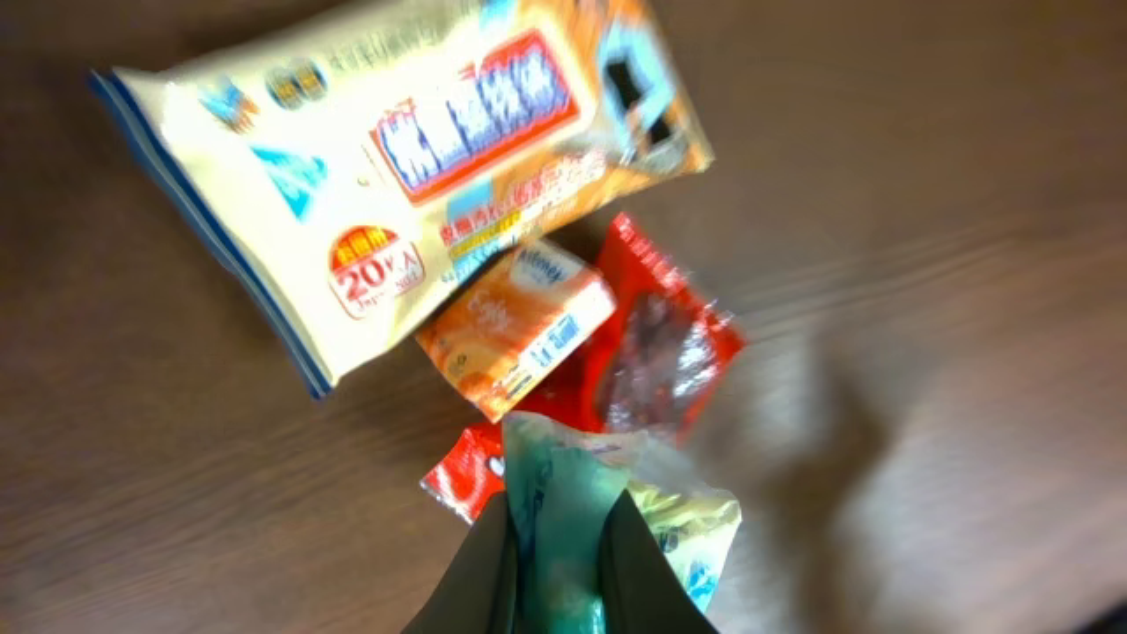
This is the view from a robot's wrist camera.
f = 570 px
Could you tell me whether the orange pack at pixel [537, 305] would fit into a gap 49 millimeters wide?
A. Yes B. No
B
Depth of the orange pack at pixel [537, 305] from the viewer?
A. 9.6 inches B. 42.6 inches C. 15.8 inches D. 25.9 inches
A
